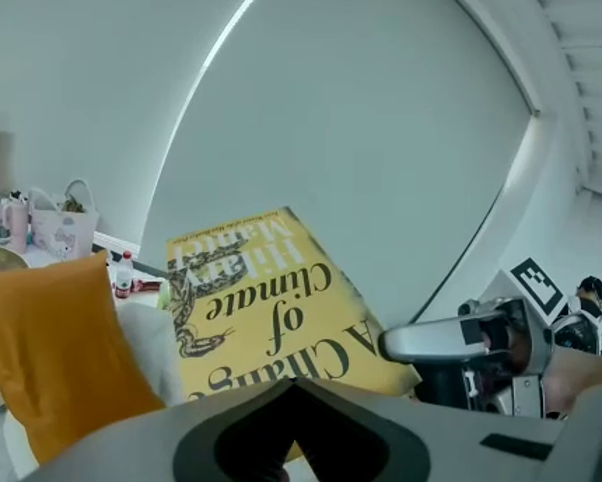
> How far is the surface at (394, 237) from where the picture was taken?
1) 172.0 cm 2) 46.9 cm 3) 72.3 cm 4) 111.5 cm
4
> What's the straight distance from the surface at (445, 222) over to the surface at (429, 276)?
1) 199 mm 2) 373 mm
2
